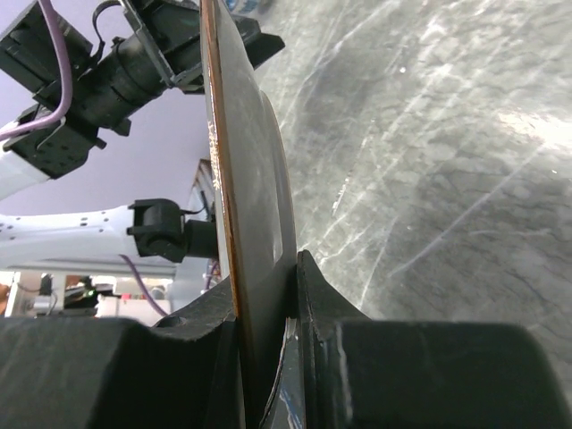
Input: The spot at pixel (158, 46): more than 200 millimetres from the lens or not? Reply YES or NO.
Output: YES
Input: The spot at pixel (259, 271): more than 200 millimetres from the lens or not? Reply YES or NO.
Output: NO
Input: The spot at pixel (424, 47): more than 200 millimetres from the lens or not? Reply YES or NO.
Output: YES
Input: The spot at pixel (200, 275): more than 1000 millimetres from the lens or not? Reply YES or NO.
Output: NO
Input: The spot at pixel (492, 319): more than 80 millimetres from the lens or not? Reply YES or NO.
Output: YES
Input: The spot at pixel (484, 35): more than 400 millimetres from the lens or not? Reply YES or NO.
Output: NO
